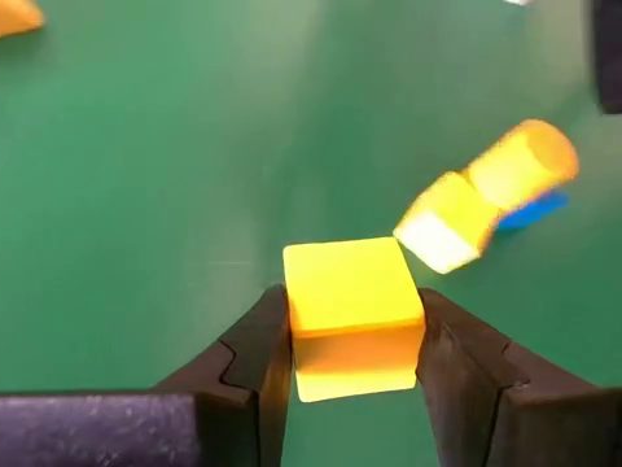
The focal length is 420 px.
Query: What's nearer the camera in this picture, pixel (312,105) or pixel (197,326)?
A. pixel (312,105) B. pixel (197,326)
Result: B.
Query: Which one is closer up, pixel (610,323) or the yellow block at (350,282)?
A. pixel (610,323) B. the yellow block at (350,282)
Result: B.
Query: How much distance separates the camera from pixel (491,441)?
A. 92 millimetres B. 64 millimetres C. 44 millimetres
Result: B.
Query: Taking depth into account, what's the distance between the yellow block at (350,282) and pixel (163,164)?
A. 223 millimetres B. 119 millimetres
Result: B.
